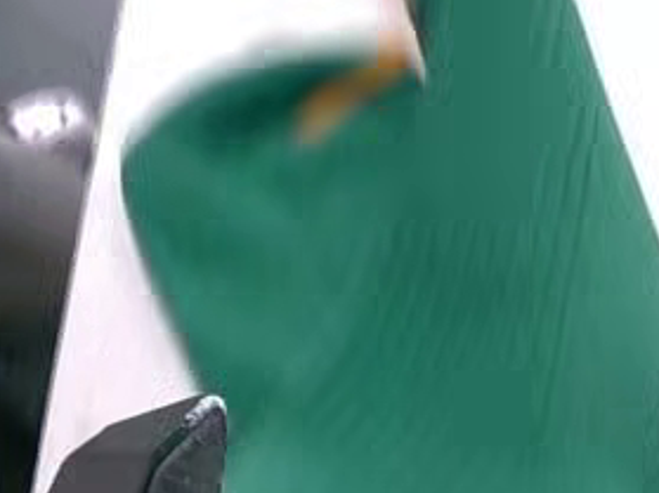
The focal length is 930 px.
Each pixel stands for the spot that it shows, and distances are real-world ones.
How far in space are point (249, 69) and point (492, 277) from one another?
0.351 feet

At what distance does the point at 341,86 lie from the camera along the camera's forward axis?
234 millimetres

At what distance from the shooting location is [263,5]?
0.879 feet

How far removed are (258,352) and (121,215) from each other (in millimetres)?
57

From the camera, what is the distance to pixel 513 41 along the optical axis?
0.527 feet

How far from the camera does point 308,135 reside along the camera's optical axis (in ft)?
0.755

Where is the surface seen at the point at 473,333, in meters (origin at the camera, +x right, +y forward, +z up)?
(0.024, 0.153, -0.015)

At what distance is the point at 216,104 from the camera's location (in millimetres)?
231

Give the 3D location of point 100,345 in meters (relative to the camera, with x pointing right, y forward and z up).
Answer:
(-0.051, 0.206, -0.023)

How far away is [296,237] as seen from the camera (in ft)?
0.691

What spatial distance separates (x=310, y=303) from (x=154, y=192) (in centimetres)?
5.0

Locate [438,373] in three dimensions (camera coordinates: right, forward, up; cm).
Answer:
(1.8, 15.4, -2.2)

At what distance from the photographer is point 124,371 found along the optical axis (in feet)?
0.662

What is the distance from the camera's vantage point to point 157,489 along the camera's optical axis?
7.5 cm

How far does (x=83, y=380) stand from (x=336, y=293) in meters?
0.058

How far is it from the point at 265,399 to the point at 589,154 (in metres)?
0.080

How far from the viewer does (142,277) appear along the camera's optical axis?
21.6 centimetres
